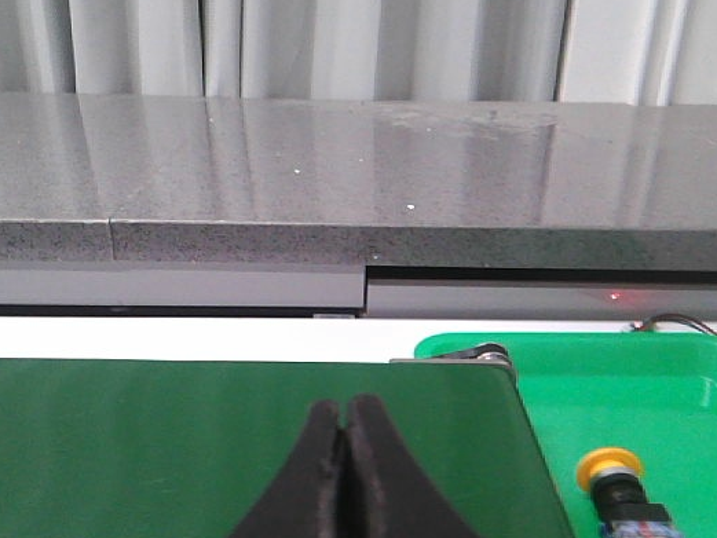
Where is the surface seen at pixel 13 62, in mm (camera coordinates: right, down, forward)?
(-590, -353, 1154)

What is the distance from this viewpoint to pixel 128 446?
34.8 cm

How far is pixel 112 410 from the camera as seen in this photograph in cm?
37.5

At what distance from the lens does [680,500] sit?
421 mm

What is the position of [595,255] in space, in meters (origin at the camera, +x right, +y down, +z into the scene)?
(0.209, -0.012, 0.606)

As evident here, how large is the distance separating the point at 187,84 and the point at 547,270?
2.466ft

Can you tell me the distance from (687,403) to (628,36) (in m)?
0.808

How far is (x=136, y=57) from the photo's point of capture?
1150mm

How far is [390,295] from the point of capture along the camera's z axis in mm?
632

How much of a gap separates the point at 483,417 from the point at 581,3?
94.1 cm

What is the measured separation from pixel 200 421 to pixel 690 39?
1.100m

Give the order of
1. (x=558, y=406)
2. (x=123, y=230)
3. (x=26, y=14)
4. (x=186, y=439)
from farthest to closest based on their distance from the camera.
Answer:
(x=26, y=14) → (x=123, y=230) → (x=558, y=406) → (x=186, y=439)

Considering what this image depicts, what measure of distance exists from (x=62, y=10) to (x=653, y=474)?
110.5cm

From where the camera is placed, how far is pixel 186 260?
1.961 ft

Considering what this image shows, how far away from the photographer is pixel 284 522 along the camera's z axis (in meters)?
0.075

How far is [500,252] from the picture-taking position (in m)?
0.602

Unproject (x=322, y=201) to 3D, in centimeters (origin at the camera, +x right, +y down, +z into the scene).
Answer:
(-3.4, -6.5, 64.9)

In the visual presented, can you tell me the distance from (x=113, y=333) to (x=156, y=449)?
0.274 m

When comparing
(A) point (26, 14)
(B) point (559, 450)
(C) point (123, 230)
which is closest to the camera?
(B) point (559, 450)

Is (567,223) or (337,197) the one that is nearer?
(567,223)

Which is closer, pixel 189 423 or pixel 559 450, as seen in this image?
pixel 189 423

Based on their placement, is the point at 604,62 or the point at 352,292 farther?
the point at 604,62

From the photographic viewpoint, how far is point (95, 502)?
311mm
